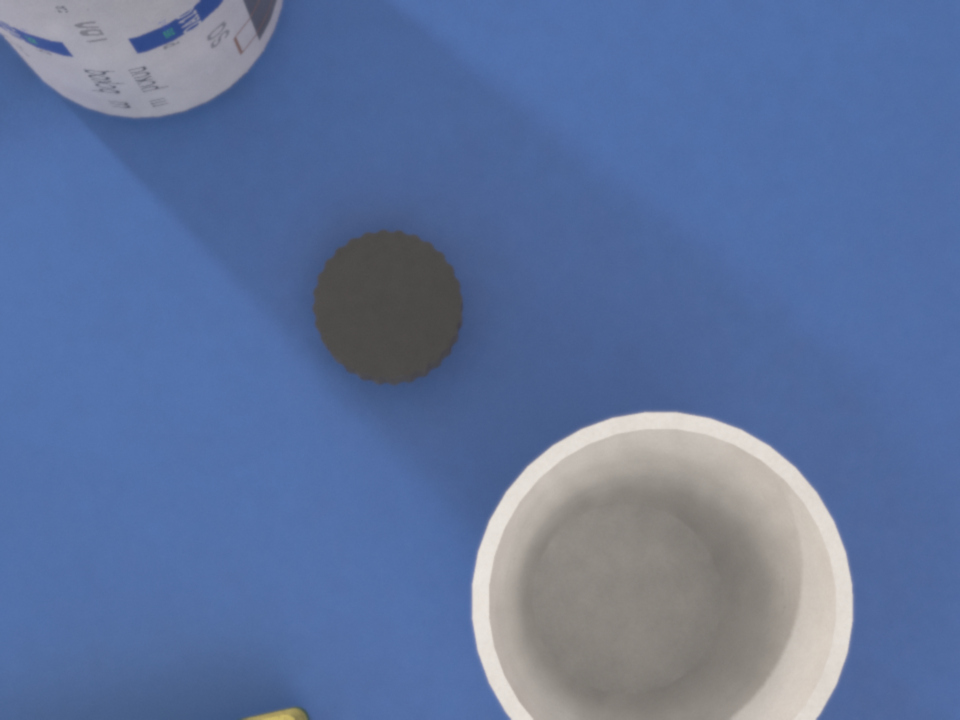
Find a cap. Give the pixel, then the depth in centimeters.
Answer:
(388, 307), 45.1 centimeters

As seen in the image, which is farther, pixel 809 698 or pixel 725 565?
pixel 725 565

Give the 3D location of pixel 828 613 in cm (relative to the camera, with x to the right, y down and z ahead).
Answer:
(6.4, 4.7, 37.3)

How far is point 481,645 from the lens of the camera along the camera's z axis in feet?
1.206

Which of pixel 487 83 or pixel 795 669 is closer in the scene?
pixel 795 669

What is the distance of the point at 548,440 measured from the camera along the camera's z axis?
18.23 inches

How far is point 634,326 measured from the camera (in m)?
0.466

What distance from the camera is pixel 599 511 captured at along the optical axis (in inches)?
18.01

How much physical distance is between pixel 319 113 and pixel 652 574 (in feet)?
0.430

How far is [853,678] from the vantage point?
45.7cm

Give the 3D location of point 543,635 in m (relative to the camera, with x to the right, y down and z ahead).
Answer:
(0.014, 0.062, 0.454)

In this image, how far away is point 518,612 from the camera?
422 millimetres

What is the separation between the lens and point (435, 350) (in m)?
0.450

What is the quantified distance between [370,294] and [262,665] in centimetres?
8.7

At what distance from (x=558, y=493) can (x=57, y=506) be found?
125 mm

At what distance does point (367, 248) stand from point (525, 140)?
4.8 centimetres

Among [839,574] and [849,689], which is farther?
[849,689]

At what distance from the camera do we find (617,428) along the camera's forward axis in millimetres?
372
